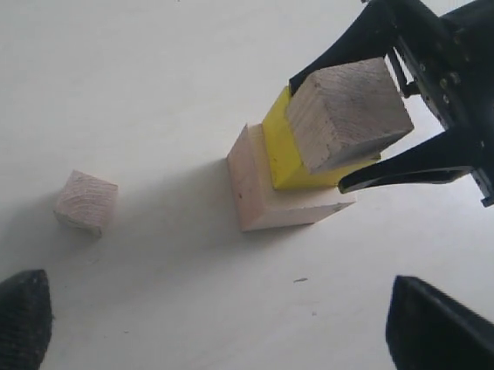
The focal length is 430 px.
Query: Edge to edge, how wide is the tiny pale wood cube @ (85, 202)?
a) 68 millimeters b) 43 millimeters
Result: b) 43 millimeters
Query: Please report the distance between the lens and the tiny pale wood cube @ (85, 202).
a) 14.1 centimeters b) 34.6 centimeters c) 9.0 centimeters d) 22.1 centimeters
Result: b) 34.6 centimeters
